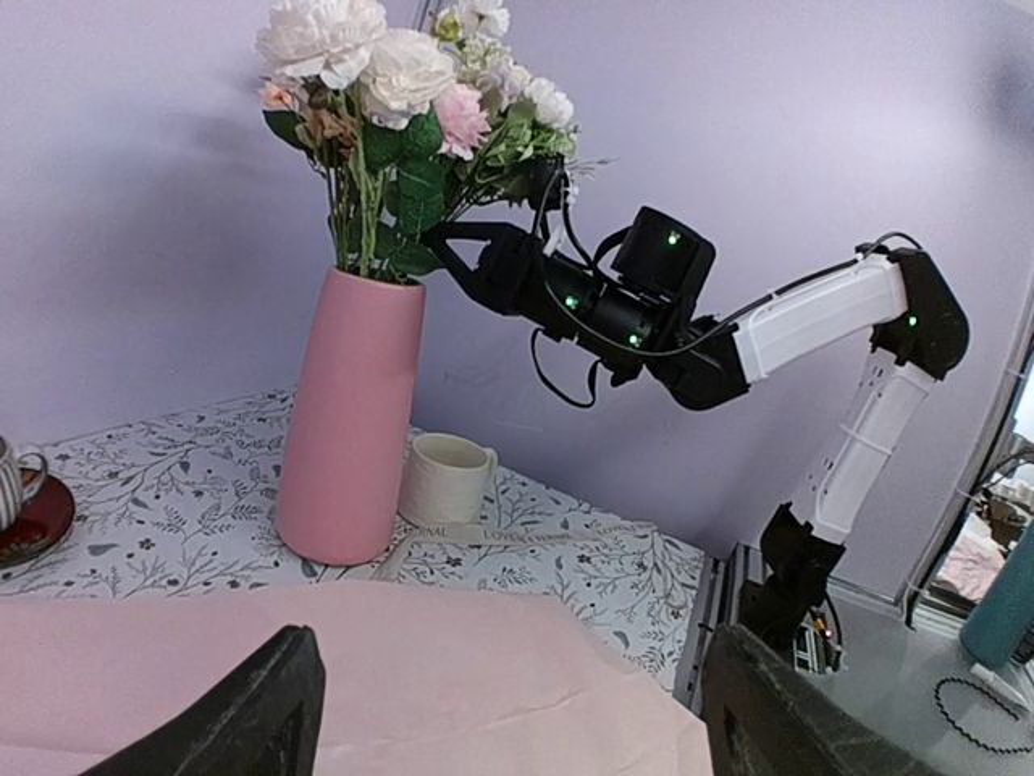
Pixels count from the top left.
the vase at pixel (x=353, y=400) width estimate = 10 cm
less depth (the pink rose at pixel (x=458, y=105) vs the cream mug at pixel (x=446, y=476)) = The pink rose
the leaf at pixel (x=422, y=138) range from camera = 36 cm
